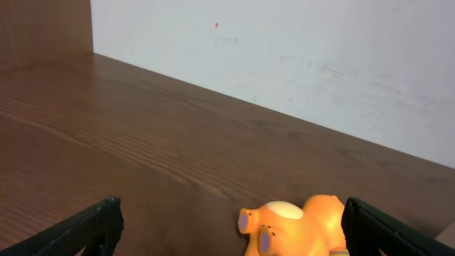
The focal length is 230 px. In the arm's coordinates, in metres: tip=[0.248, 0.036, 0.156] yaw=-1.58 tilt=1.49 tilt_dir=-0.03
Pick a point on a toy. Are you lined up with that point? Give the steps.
Toy: at (289, 230)
Spot straight below the gripper: below the picture
Error right in the picture ≈ 0.084 m
Error up in the picture ≈ 0.072 m
Picture right, in the arm's axes = (cos(yaw), sin(yaw)) = (cos(-1.58), sin(-1.58)) = (-0.009, -1.000)
Picture up, in the arm's axes = (-sin(yaw), cos(yaw)) = (1.000, -0.009)
Move = error right × picture right + error up × picture up = 0.084 × (-0.009, -1.000) + 0.072 × (1.000, -0.009) = (0.071, -0.085) m
Goal = tip + move = (0.248, 0.036) + (0.071, -0.085) = (0.319, -0.049) m
Length of the move = √(0.071² + (-0.085)²) = 0.111 m
Lined up (within 0.02 m)? 0.111 ≥ 0.02, so no
